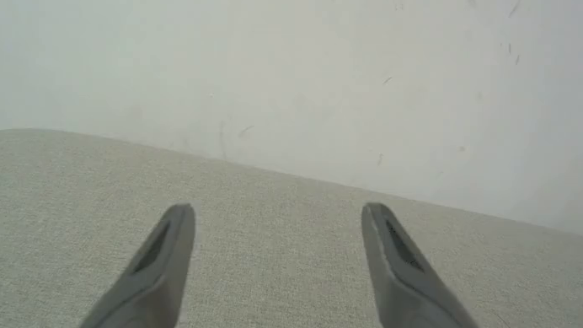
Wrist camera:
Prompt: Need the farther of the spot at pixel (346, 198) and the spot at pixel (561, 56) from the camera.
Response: the spot at pixel (561, 56)

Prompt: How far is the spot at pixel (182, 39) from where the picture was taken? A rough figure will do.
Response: 64 cm

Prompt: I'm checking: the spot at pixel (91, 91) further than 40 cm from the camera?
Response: yes

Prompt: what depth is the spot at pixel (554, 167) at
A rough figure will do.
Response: 69 cm

